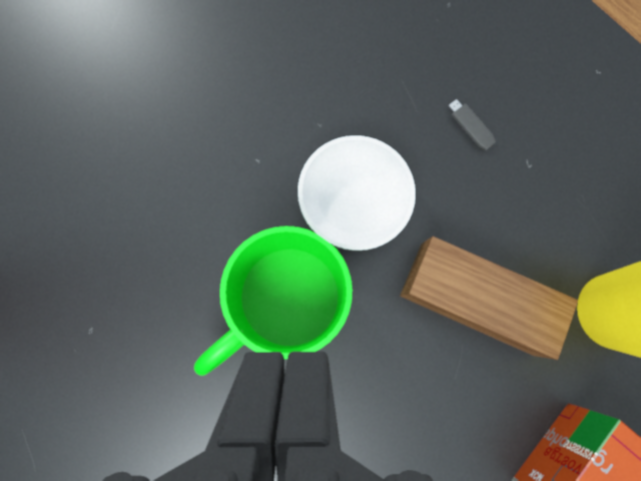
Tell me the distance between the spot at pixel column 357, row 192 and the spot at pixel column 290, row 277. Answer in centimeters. 8.0
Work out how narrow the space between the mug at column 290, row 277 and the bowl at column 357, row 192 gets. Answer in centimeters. 0.8
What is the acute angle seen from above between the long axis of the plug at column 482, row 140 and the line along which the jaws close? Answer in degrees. 52
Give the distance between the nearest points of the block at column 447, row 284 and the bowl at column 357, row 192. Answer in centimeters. 2.0
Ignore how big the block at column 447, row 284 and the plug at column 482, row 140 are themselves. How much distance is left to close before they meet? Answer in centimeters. 8.9
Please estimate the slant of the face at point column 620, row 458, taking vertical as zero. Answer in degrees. 90
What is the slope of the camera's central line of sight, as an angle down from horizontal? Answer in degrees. 80
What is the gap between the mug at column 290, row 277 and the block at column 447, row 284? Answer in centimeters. 4.3
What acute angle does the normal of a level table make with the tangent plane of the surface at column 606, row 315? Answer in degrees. 7
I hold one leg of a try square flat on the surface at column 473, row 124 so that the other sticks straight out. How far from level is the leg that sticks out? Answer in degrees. 89
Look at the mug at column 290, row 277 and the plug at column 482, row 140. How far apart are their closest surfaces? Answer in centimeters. 15.0
